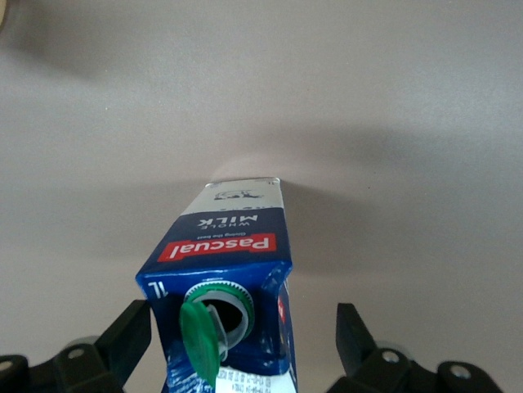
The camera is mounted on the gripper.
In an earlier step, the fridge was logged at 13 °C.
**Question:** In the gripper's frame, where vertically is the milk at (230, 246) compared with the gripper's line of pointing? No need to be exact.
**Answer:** Up: 4 cm

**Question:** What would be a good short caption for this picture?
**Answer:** Opened Pascual milk carton between gripper fingers

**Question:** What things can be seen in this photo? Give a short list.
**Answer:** milk carton, black gripper fingers, pale grey surface

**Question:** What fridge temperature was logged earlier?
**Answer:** 13 °C

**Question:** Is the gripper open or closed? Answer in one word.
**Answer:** open

